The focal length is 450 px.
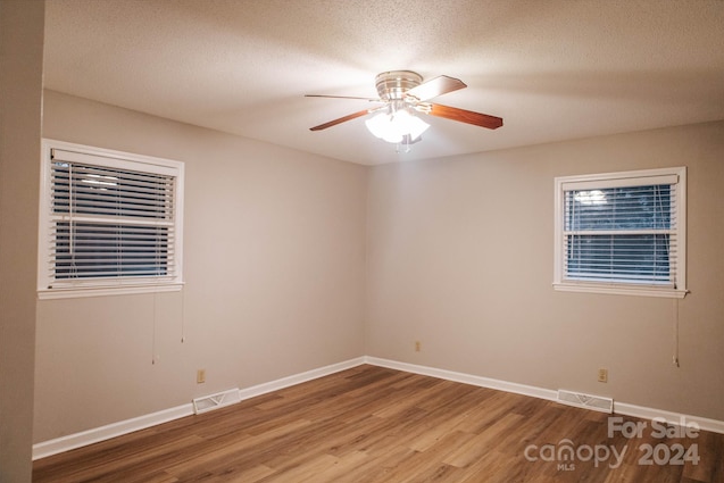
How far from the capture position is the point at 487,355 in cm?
486

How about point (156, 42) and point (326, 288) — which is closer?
point (156, 42)

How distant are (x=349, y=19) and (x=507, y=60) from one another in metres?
0.99

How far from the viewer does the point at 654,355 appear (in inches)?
155

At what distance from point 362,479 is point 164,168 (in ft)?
9.40

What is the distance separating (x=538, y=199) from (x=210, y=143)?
10.7 feet

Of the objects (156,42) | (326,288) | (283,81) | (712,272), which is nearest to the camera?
(156,42)

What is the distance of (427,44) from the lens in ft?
7.72

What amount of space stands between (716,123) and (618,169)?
77 cm

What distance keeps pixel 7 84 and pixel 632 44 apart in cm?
268

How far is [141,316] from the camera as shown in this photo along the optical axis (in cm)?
362

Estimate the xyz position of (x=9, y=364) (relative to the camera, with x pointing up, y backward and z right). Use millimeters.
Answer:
(-302, -1096, -866)

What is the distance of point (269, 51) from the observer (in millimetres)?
2464

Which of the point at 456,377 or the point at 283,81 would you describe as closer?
the point at 283,81

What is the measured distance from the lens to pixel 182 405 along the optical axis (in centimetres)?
388

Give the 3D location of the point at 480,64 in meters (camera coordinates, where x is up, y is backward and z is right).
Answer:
(1.04, -2.61, 0.69)

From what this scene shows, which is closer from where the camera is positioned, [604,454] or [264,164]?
[604,454]

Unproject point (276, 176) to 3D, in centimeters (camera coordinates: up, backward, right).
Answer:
(69, -472, -90)

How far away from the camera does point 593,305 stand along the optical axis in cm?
424

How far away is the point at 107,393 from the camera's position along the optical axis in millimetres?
3406

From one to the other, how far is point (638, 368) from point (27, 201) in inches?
180

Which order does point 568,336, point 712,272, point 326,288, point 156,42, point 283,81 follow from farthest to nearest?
point 326,288 → point 568,336 → point 712,272 → point 283,81 → point 156,42

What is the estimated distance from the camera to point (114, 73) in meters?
2.79
